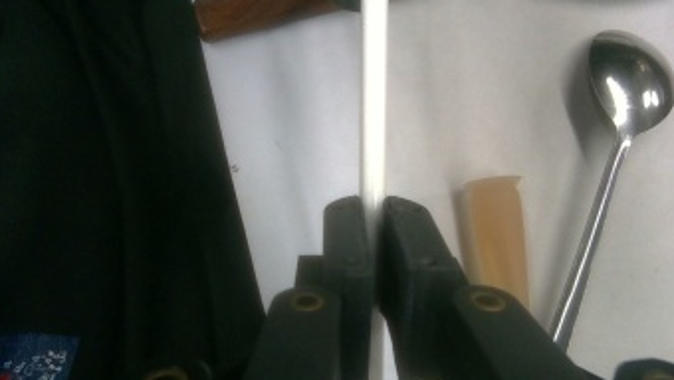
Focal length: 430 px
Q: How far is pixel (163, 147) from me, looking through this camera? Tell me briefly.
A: The camera sees pixel (163, 147) at a depth of 9 inches.
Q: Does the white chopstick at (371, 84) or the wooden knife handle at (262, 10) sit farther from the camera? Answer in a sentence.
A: Depth comparison of the white chopstick at (371, 84) and the wooden knife handle at (262, 10): the farther is the wooden knife handle.
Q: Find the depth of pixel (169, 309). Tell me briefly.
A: The camera is separated from pixel (169, 309) by 8 inches.
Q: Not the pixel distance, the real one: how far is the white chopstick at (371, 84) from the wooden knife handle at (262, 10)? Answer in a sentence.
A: In the real scene, the white chopstick at (371, 84) and the wooden knife handle at (262, 10) are separated by 4 inches, point to point.
